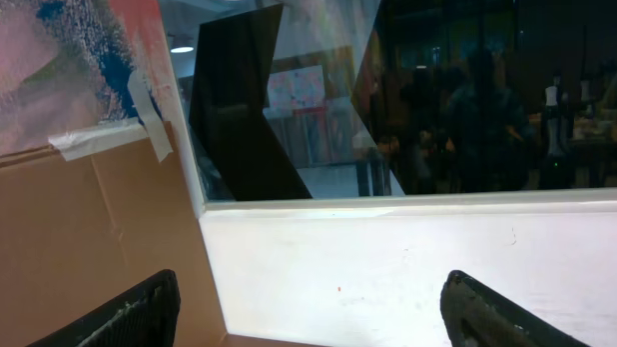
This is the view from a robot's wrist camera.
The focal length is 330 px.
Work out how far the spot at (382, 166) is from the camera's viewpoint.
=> 70.1 cm
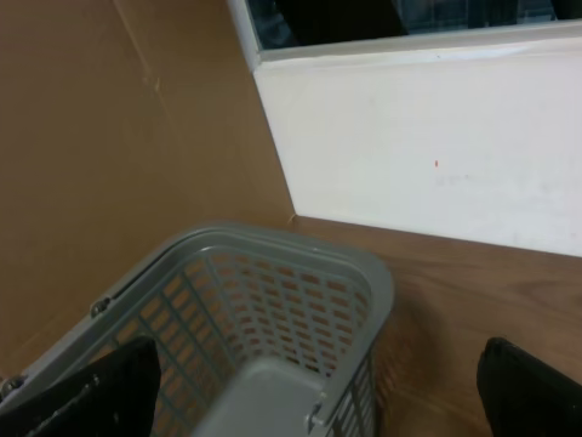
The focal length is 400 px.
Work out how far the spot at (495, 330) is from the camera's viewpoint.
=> 58.5 cm
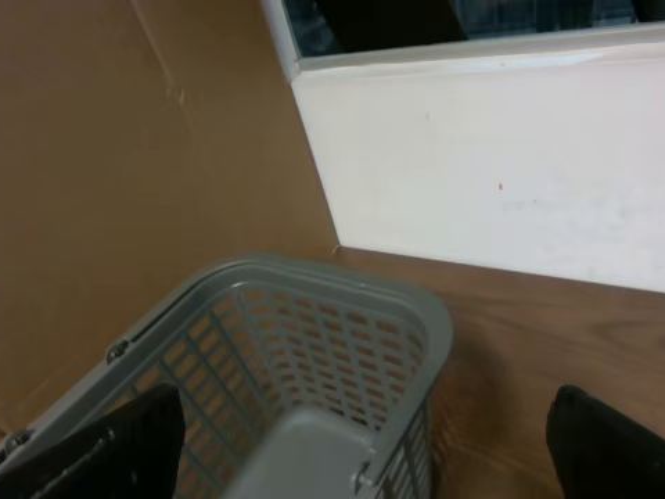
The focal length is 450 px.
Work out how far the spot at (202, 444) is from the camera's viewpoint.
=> 51.6 cm
